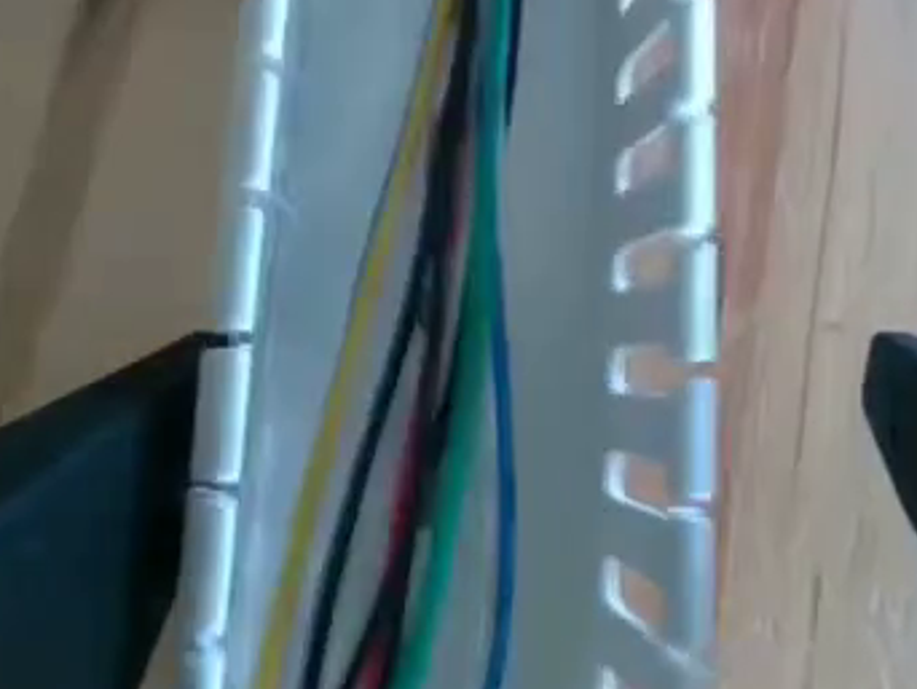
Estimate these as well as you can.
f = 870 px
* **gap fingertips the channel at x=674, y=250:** 39 mm
